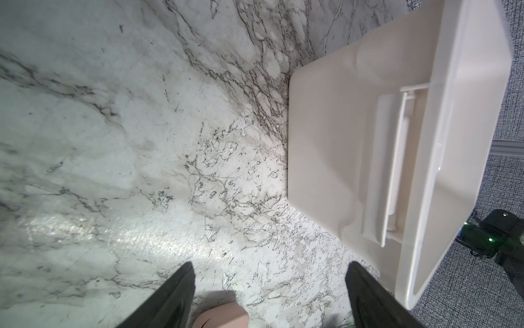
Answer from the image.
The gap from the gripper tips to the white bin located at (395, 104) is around 11.3 centimetres.
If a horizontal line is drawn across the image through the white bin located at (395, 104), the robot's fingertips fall below it.
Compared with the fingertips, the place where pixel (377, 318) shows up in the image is lower.
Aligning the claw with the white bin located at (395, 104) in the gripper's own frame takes 7.4 centimetres right and 7.2 centimetres up.
